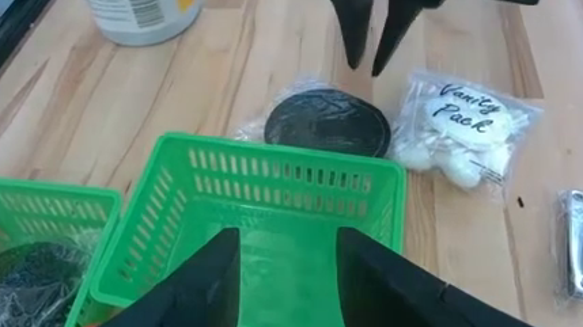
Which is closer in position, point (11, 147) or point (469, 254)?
point (469, 254)

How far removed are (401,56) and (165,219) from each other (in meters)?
0.248

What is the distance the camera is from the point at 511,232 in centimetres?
29.2

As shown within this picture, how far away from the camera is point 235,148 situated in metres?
0.270

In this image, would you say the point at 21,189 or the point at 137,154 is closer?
the point at 21,189

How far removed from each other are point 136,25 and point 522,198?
34.6cm

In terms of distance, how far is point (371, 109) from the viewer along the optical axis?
326mm

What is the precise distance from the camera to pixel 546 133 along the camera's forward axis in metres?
0.338

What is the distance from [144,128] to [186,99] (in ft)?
0.145

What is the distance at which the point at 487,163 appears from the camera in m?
0.298

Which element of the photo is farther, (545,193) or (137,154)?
(137,154)

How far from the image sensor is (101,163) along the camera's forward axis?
0.337 meters

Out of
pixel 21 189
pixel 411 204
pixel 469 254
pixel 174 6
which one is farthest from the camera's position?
pixel 174 6

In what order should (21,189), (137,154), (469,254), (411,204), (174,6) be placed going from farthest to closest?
(174,6) → (137,154) → (411,204) → (469,254) → (21,189)

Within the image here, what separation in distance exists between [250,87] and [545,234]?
24.2 centimetres

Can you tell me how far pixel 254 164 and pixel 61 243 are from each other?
0.133m

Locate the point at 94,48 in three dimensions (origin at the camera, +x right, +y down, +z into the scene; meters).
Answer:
(-0.196, -0.115, 0.422)

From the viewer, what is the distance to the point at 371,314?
0.275 feet

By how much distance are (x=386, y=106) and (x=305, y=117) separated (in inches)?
2.82

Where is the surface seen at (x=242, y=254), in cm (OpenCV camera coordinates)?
(-3.3, 6.0, 28.7)

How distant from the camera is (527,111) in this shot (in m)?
0.349

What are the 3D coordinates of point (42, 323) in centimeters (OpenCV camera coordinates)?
(-13.2, 8.5, 22.1)

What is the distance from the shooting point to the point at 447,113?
0.314 m
